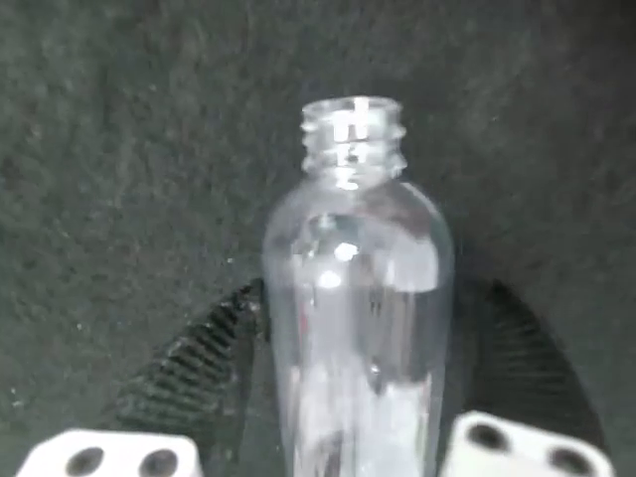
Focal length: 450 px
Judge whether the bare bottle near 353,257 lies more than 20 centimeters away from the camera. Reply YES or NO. NO
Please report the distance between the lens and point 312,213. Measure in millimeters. Approximately 110 millimeters.
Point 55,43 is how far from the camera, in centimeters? Approximately 10.5 centimeters.
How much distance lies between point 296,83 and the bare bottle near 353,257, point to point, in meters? They're about 0.044 meters apart.
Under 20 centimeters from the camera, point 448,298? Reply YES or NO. YES
